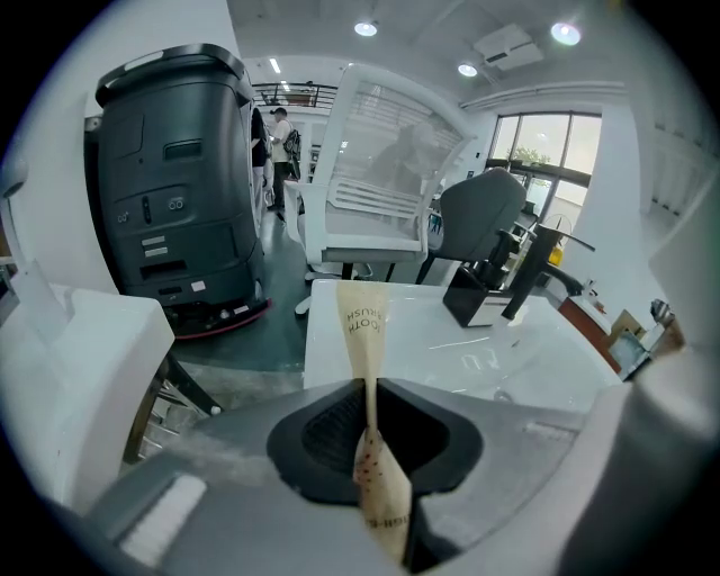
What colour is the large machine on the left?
Dark grey
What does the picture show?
A gripper holds a paper packet over a glossy white surface, with chairs, a large dark machine and people in a bright room behind it.
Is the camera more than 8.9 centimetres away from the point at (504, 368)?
yes
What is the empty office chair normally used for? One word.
Sitting
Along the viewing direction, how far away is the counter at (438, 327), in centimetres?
about 20.8 centimetres
